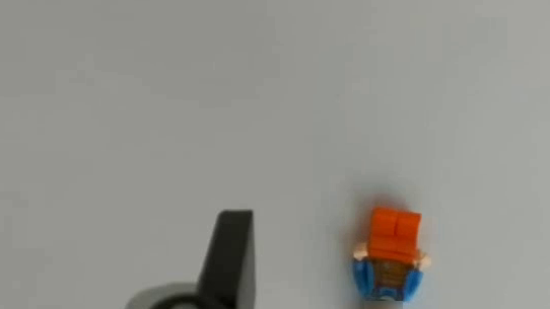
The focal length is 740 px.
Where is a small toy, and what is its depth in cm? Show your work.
Position in the image: (391, 260)
Endpoints: (353, 264), (416, 289)
Size in the image = √((416 − 353)² + (289 − 264)²) = 68 px
Real size ≈ 2.2 cm
Distance = focal length × real size / size in the image = 740 × 2.2 / 68 = 23.9 cm
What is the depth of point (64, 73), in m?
0.237
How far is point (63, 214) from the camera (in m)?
0.231
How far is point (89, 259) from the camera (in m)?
0.230
